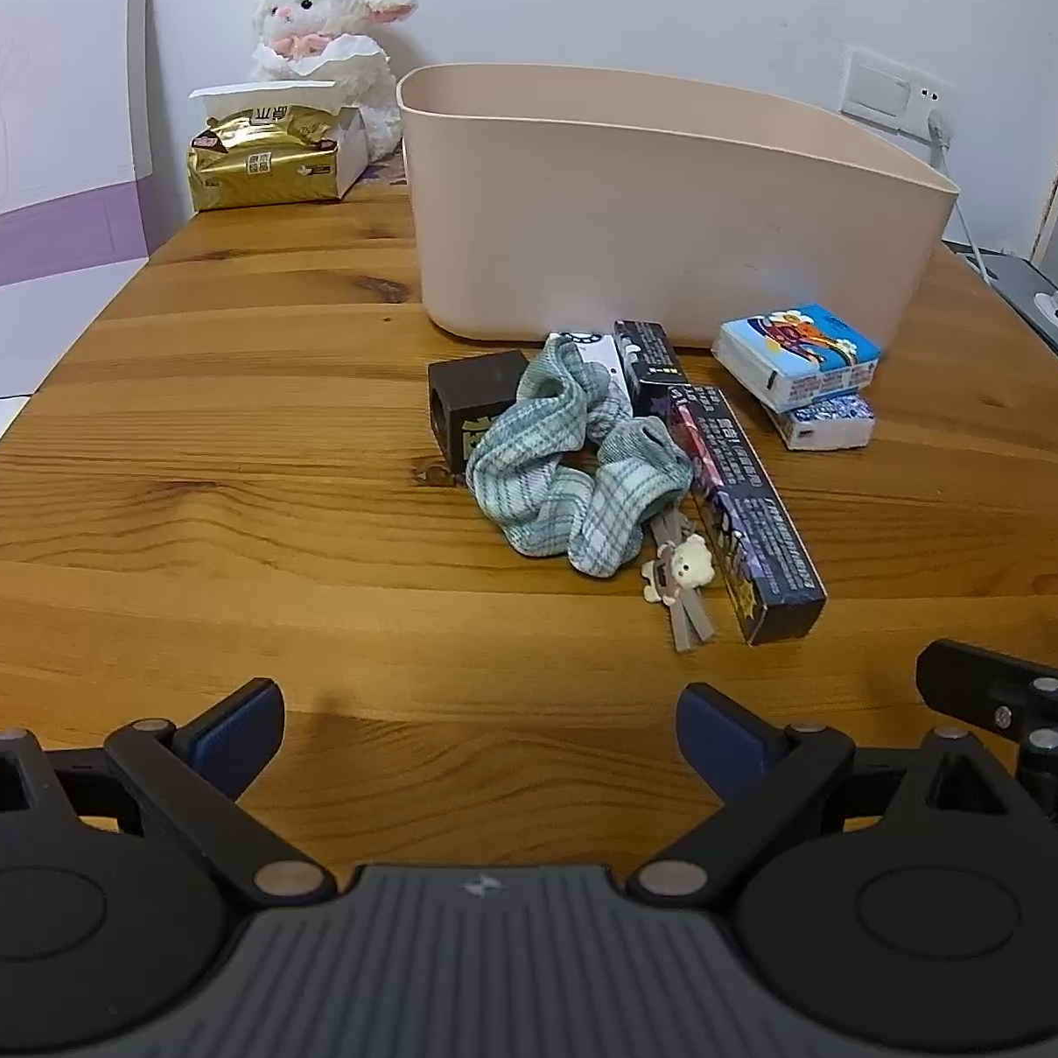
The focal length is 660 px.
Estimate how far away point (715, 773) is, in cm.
11.6
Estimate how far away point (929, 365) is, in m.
0.337
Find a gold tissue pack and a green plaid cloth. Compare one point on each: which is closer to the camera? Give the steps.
Gold tissue pack: at (284, 140), depth ≈ 44.8 cm
Green plaid cloth: at (551, 511), depth ≈ 21.1 cm
Comparison: 21.1 < 44.8
Answer: green plaid cloth
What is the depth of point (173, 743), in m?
0.096
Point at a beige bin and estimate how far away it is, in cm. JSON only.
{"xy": [585, 199], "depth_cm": 24.9}
